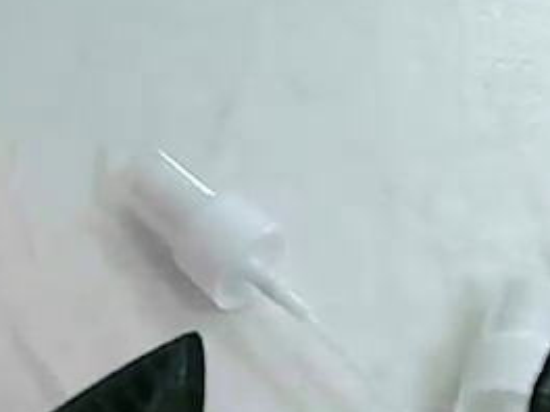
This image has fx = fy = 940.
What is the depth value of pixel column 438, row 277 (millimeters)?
228 mm
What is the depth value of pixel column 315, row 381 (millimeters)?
206 mm
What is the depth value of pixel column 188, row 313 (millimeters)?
212 mm
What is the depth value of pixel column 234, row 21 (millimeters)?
272 mm
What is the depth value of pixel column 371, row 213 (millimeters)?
236 mm
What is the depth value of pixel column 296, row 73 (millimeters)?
262 mm
